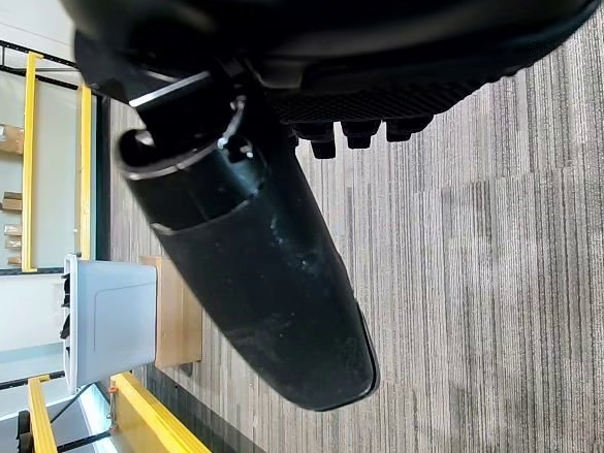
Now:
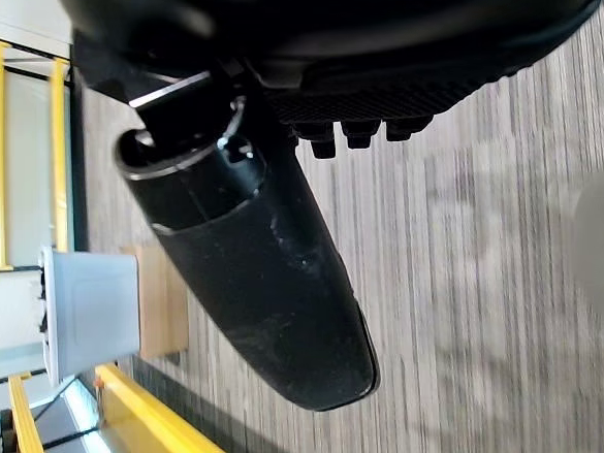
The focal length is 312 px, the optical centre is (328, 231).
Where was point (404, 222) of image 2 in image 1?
[419, 252]
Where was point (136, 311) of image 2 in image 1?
[153, 321]
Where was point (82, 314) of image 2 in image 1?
[101, 323]
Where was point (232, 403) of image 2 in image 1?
[242, 420]
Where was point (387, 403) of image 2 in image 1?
[398, 435]
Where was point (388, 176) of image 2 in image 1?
[405, 205]
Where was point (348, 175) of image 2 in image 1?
[364, 201]
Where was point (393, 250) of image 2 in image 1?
[408, 279]
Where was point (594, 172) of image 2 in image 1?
out of view
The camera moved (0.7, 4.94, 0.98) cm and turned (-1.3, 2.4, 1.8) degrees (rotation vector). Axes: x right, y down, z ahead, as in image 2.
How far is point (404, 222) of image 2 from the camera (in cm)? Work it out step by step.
Same point in image 1: (419, 252)
Lens distortion: small
Without the rotation = (419, 252) rotated by (1.3, -2.4, -1.8) degrees = (405, 242)
Disparity in y = 242 - 222 = 20 px
Pixels from centre = 242 - 231 = 11 px
Depth = (focal length * move down - pixels from centre * move ahead) / disparity = (312 * 4.94 - 11 * 0.98) / 20 = (1541.28 - 10.78) / 20 = 1530.5 / 20 = 76.5 cm
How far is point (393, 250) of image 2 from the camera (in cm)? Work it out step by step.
Same point in image 1: (408, 279)
Lens distortion: small
Without the rotation = (408, 279) rotated by (1.3, -2.4, -1.8) degrees = (395, 269)
Disparity in y = 269 - 250 = 19 px
Pixels from centre = 269 - 231 = 38 px
Depth = (focal length * move down - pixels from centre * move ahead) / disparity = (312 * 4.94 - 38 * 0.98) / 19 = (1541.28 - 37.24) / 19 = 1504.04 / 19 = 79.2 cm
